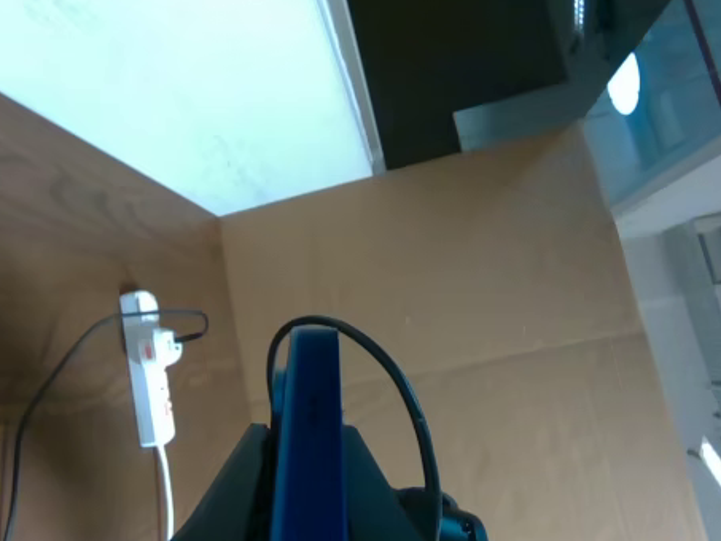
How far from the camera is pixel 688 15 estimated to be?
241.4 cm

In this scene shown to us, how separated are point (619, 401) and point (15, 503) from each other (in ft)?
3.04

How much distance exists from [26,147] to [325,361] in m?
0.61

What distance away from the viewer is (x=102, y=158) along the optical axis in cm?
70.9

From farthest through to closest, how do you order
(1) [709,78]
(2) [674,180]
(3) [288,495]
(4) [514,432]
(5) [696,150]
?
(1) [709,78] > (2) [674,180] > (5) [696,150] > (4) [514,432] > (3) [288,495]

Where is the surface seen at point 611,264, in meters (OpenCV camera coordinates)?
(0.450, -0.010, 0.981)

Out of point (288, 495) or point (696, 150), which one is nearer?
point (288, 495)

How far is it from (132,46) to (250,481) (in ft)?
1.81

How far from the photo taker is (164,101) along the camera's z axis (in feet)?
2.01

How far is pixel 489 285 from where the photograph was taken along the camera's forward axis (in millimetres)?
1006

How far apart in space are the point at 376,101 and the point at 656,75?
2343mm

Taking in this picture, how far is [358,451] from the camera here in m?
0.08

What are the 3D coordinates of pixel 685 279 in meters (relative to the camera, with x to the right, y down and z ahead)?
(1.828, 0.049, 3.111)

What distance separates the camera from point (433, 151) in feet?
3.45

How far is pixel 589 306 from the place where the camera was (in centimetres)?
97.8

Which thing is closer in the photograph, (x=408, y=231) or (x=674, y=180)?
(x=408, y=231)

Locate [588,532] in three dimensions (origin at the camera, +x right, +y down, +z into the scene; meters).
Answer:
(0.394, 0.457, 0.940)

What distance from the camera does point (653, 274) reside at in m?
3.19

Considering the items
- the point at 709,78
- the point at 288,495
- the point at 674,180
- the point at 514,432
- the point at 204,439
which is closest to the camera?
the point at 288,495

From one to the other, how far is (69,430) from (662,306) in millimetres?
3339

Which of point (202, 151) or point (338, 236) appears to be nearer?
point (202, 151)

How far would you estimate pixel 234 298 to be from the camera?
1.08m

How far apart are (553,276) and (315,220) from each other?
1.533 ft
